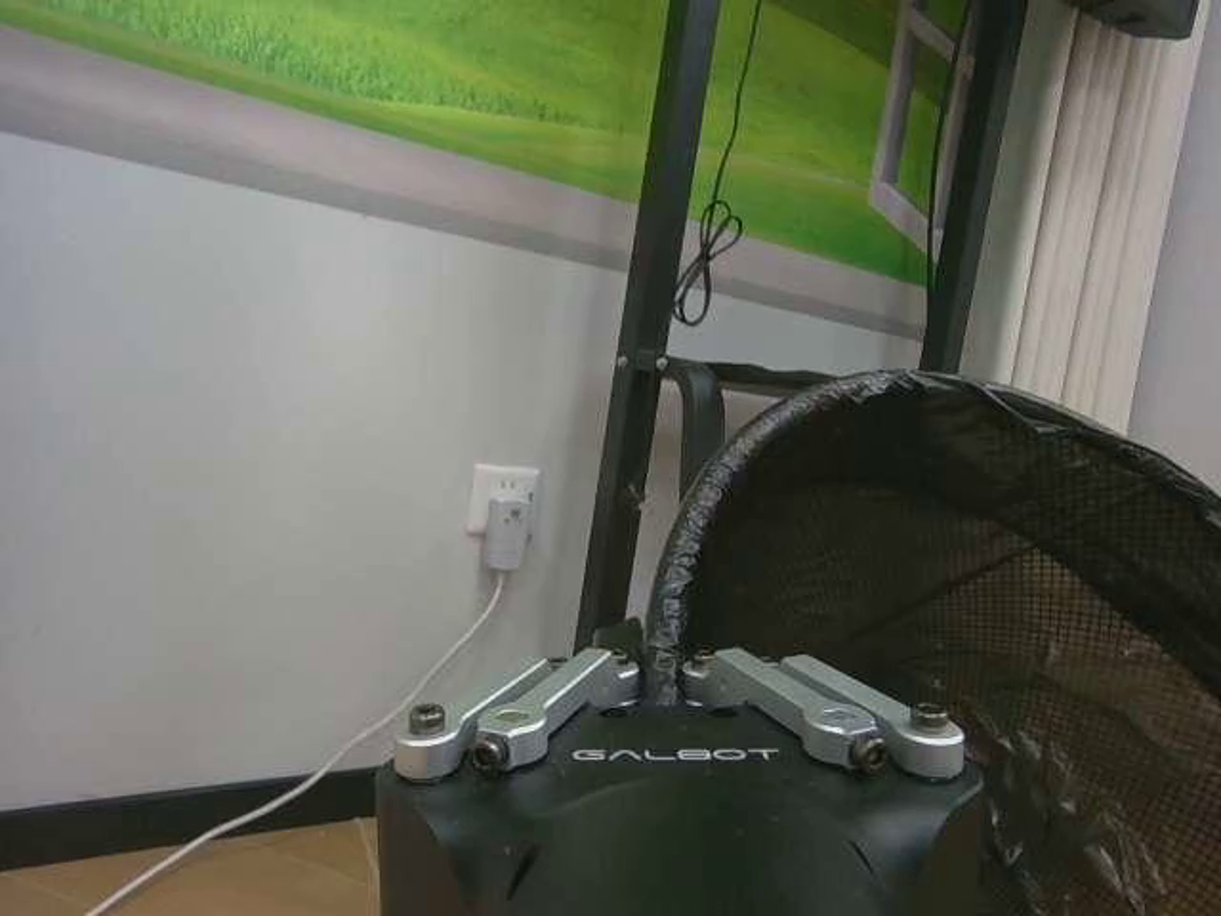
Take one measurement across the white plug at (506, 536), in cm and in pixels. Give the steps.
Real span ≈ 8.6 cm
Edge pixels: (502, 568), (512, 497)
Span in the image = √((512 − 502)² + (568 − 497)²) = 72 px
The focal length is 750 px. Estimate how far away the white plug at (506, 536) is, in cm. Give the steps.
Distance = focal length × real span / span in the image = 750 × 8.6 / 72 = 89.6 cm
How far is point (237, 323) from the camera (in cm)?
74.7
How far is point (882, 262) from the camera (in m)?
1.150
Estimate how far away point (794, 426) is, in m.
0.230
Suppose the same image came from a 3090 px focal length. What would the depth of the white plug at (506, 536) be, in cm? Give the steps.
Distance = focal length × real span / span in the image = 3090 × 8.6 / 72 = 369.1 cm
